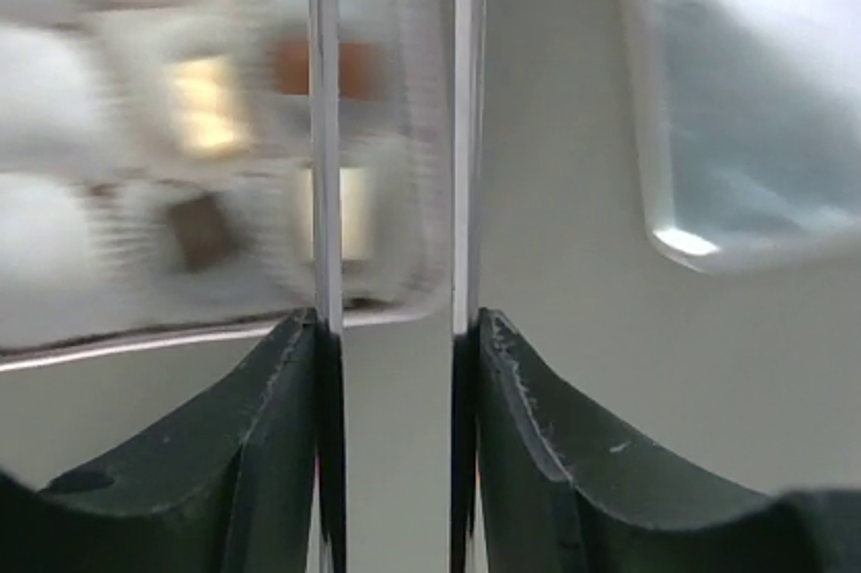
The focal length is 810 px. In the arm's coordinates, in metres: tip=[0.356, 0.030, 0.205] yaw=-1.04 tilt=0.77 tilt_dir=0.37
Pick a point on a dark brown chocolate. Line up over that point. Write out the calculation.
Dark brown chocolate: at (204, 233)
Where the gripper would land: (339, 227)
Gap right in the picture ≈ -0.051 m
Gap up in the picture ≈ -0.002 m
Picture right, in the arm's axes = (cos(yaw), sin(yaw)) = (cos(-1.04), sin(-1.04)) = (0.506, -0.862)
Picture up, in the arm's axes = (-sin(yaw), cos(yaw)) = (0.862, 0.506)
Move = gap right × picture right + gap up × picture up = -0.051 × (0.506, -0.862) + (-0.002) × (0.862, 0.506) = (-0.028, 0.043) m
New position = tip + move = (0.356, 0.030) + (-0.028, 0.043) = (0.328, 0.073) m
Length of the move = √((-0.028)² + 0.043²) = 0.051 m
Lined up before moving (within 0.02 m)? 0.051 ≥ 0.02, so no
